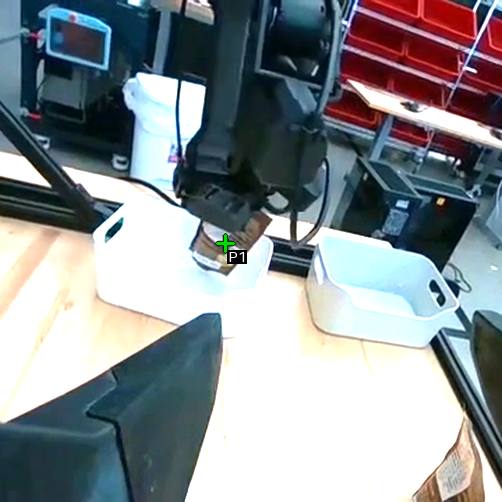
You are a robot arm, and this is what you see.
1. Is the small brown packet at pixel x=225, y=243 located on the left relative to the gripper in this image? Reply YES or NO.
YES
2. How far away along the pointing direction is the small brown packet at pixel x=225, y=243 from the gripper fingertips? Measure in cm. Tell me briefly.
Approx. 41.1 cm.
